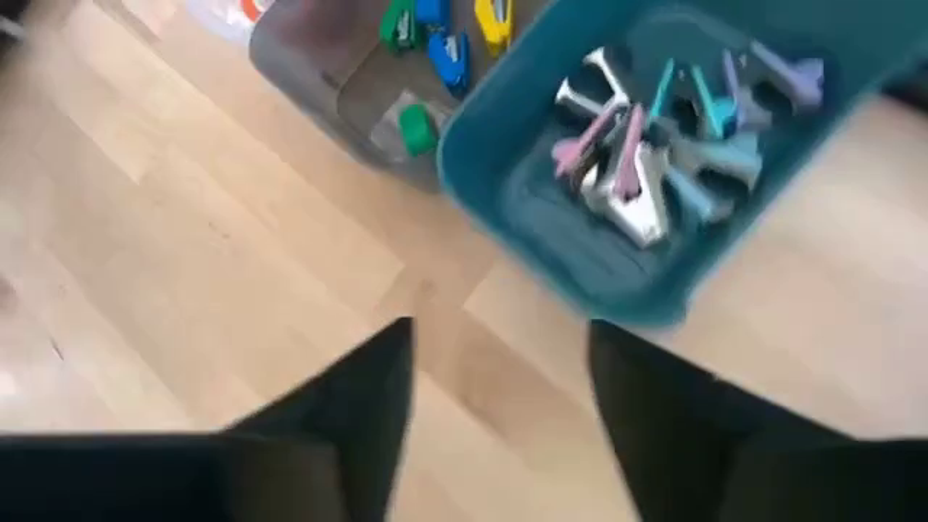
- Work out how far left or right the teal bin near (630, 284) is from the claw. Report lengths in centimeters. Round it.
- For the teal bin near (630, 284): 9 centimeters right.
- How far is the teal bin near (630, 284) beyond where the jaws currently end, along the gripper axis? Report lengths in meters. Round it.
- 0.16 meters.
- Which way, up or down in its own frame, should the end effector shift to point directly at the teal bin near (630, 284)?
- Move the gripper down.
